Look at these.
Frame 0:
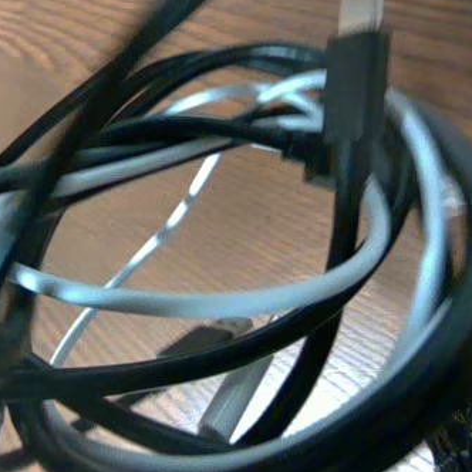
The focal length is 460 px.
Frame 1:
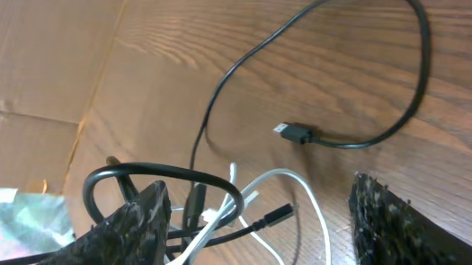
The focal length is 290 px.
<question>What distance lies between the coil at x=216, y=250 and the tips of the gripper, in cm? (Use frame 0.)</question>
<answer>Around 16.1 cm to the coil at x=216, y=250.</answer>
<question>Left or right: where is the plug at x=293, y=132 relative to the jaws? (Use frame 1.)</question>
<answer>Easy: right.</answer>
